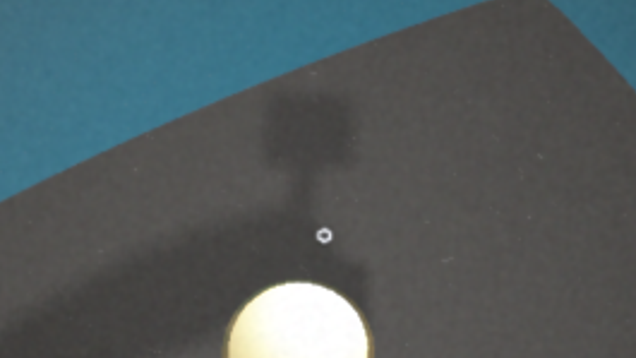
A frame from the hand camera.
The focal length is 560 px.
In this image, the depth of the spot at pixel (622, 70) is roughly 1415 mm.
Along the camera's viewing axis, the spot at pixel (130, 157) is 447 mm out.
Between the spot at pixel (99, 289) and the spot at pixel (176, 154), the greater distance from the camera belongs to the spot at pixel (176, 154).
